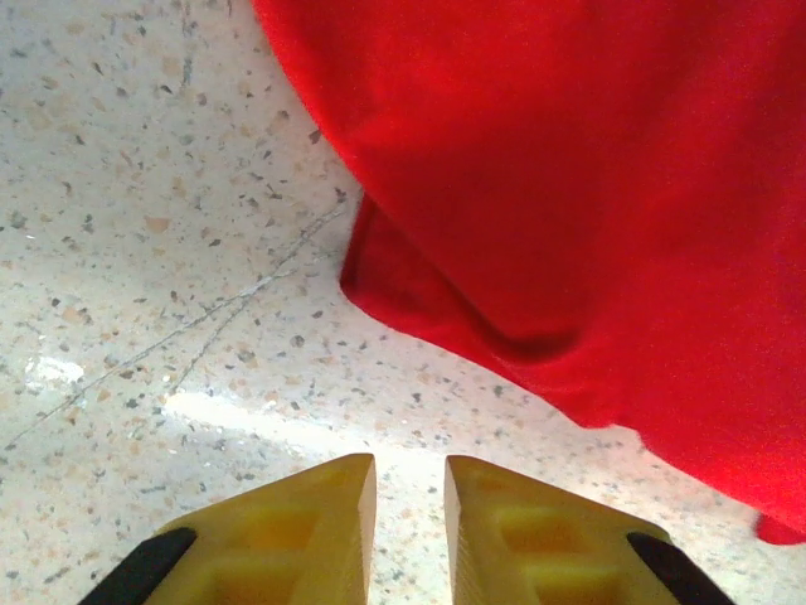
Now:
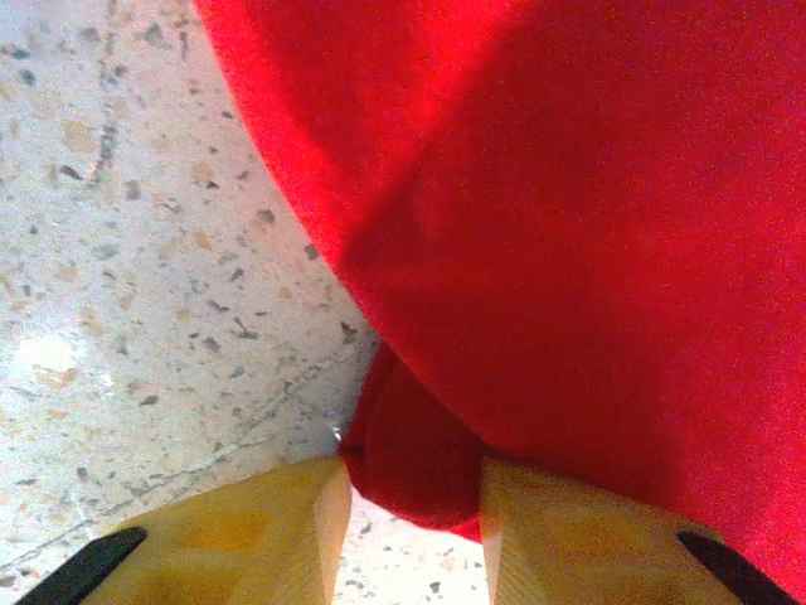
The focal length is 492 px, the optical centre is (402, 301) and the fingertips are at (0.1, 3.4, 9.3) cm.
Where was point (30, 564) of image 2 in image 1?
[142, 361]
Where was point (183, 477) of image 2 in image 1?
[237, 300]
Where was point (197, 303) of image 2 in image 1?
[243, 174]
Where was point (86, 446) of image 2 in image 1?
[176, 275]
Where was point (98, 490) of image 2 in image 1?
[184, 308]
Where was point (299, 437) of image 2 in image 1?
[312, 272]
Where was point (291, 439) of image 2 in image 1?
[307, 273]
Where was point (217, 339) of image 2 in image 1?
[256, 199]
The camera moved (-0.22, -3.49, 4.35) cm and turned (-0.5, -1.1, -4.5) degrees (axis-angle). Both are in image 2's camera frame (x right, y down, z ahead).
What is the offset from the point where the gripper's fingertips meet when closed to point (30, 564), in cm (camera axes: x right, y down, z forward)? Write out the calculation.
In image 1: (142, 361)
Lens distortion: small
With the camera's turn undone = (142, 361) rotated by (0.5, 1.1, 4.5) degrees = (150, 336)
Parallax in y = 336 - 564 = -228 px
Pixels from centre = 336 - 301 = 35 px
Depth = (focal length × move down - pixels from centre × move ahead) / parallax = (492 × (-3.49) - 35 × 4.35) / (-228) = (-1717.08 - 152.25) / (-228) = -1869.33 / (-228) = 8.2 cm
Right of the camera = (x - centre x) × depth / focal length = (30 - 402) × 8.2 / 492 = -6.2 cm
Down from the camera = (y - centre y) × depth / focal length = (564 - 301) × 8.2 / 492 = 4.4 cm
From the fingertips = (right, down, depth) - fingertips = (-6.2, 4.4, 8.2) - (0.1, 3.4, 9.3) = (-6.3, 1.0, -1.1) cm
Would the fingertips close on that exact spot? no
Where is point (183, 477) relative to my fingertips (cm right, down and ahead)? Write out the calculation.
In image 1: (237, 300)
Lens distortion: small
With the camera's turn undone = (237, 300) rotated by (0.5, 1.1, 4.5) degrees = (248, 283)
Parallax in y = 283 - 477 = -194 px
Pixels from centre = 283 - 301 = -18 px
Depth = (focal length × move down - pixels from centre × move ahead) / parallax = (492 × (-3.49) - (-18) × 4.35) / (-194) = (-1717.08 - (-78.3)) / (-194) = -1638.78 / (-194) = 8.4 cm
Right of the camera = (x - centre x) × depth / focal length = (183 - 402) × 8.4 / 492 = -3.7 cm
Down from the camera = (y - centre y) × depth / focal length = (477 - 301) × 8.4 / 492 = 3.0 cm
From the fingertips = (right, down, depth) - fingertips = (-3.7, 3.0, 8.4) - (0.1, 3.4, 9.3) = (-3.8, -0.4, -0.9) cm
Would the fingertips close on that exact spot? maybe
